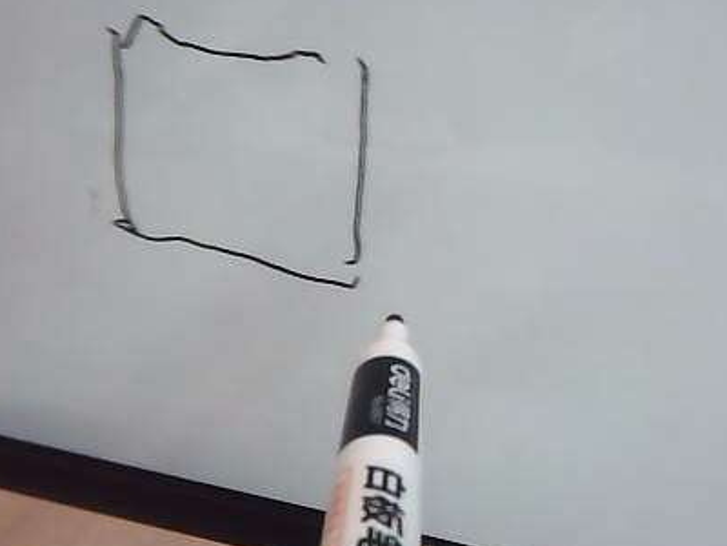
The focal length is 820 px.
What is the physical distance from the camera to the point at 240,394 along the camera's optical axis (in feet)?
1.55

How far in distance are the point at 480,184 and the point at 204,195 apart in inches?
5.64

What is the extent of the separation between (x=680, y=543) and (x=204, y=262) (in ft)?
0.94

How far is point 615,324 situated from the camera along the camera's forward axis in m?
0.38

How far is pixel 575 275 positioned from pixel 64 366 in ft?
1.02

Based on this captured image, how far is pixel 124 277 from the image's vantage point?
465 millimetres

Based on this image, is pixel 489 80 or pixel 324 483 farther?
pixel 324 483

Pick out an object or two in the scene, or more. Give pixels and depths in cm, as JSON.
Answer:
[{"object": "pen", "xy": [369, 486], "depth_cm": 10.2}, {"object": "whiteboard", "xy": [655, 119], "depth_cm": 33.3}, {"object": "rectangle", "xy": [237, 155], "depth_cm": 40.8}]

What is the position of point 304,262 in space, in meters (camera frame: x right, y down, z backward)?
(-0.030, -0.005, -0.421)

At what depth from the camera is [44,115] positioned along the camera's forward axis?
438mm

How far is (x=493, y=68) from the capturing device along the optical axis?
1.135ft

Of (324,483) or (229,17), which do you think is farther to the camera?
(324,483)

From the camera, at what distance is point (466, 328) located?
405 mm

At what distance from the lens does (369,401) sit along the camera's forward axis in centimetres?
11.8

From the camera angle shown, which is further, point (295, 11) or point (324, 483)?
point (324, 483)

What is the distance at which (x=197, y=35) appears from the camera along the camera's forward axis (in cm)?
38.8

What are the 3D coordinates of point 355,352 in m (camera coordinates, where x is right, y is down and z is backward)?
(-0.004, 0.042, -0.434)
